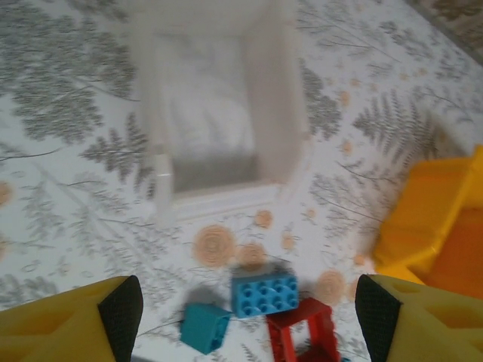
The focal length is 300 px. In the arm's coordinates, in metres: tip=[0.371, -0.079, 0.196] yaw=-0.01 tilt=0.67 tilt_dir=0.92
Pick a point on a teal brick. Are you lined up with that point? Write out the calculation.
Teal brick: pixel (204, 326)
Spot straight below the gripper: (159, 235)
Offset right in the image ≈ 0.033 m
Offset up in the image ≈ -0.076 m
Image right, in the arm's axes = (cos(yaw), sin(yaw)) = (cos(-0.01), sin(-0.01)) = (1.000, -0.010)
Image up, in the arm's axes = (-sin(yaw), cos(yaw)) = (0.010, 1.000)
Move = offset right × image right + offset up × image up = 0.033 × (1.000, -0.010) + (-0.076) × (0.010, 1.000) = (0.032, -0.076) m
Goal = tip + move = (0.371, -0.079) + (0.032, -0.076) = (0.403, -0.155) m
Distance to move = √(0.032² + (-0.076)²) = 0.082 m
Lined up (within 0.02 m)? 0.082 ≥ 0.02, so no
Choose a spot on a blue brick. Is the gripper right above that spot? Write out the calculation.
Blue brick: pixel (264, 292)
Spot straight below the gripper: (159, 235)
Offset right in the image ≈ 0.092 m
Offset up in the image ≈ -0.057 m
Image right, in the arm's axes = (cos(yaw), sin(yaw)) = (cos(-0.01), sin(-0.01)) = (1.000, -0.010)
Image up, in the arm's axes = (-sin(yaw), cos(yaw)) = (0.010, 1.000)
Move = offset right × image right + offset up × image up = 0.092 × (1.000, -0.010) + (-0.057) × (0.010, 1.000) = (0.091, -0.058) m
Goal = tip + move = (0.371, -0.079) + (0.091, -0.058) = (0.462, -0.137) m
Distance to move = √(0.091² + (-0.058)²) = 0.108 m
Lined up (within 0.02 m)? 0.108 ≥ 0.02, so no
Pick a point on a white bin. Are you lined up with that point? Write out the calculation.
White bin: pixel (207, 128)
Spot straight below the gripper: (159, 235)
Offset right in the image ≈ 0.043 m
Offset up in the image ≈ 0.097 m
Image right, in the arm's axes = (cos(yaw), sin(yaw)) = (cos(-0.01), sin(-0.01)) = (1.000, -0.010)
Image up, in the arm's axes = (-sin(yaw), cos(yaw)) = (0.010, 1.000)
Move = offset right × image right + offset up × image up = 0.043 × (1.000, -0.010) + 0.097 × (0.010, 1.000) = (0.044, 0.097) m
Goal = tip + move = (0.371, -0.079) + (0.044, 0.097) = (0.415, 0.018) m
Distance to move = √(0.044² + 0.097²) = 0.107 m
Lined up (within 0.02 m)? 0.107 ≥ 0.02, so no
